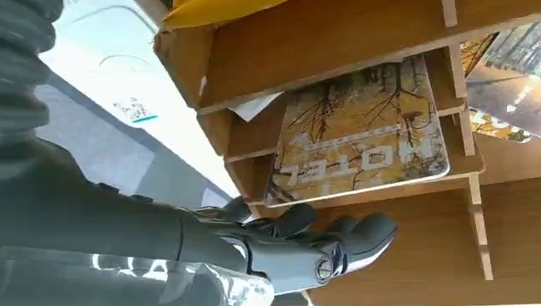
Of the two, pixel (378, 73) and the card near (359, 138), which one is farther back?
pixel (378, 73)

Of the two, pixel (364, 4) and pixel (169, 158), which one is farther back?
pixel (169, 158)

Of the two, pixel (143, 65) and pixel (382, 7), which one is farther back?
pixel (143, 65)

